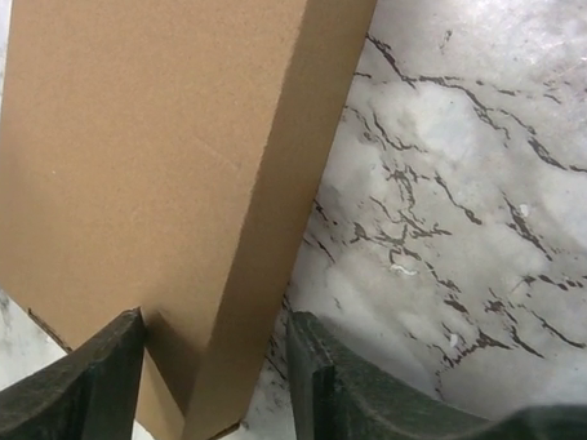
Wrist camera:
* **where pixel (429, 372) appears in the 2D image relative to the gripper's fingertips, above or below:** below
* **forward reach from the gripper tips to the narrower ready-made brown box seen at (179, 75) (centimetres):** 4.1
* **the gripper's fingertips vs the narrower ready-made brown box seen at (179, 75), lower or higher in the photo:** lower
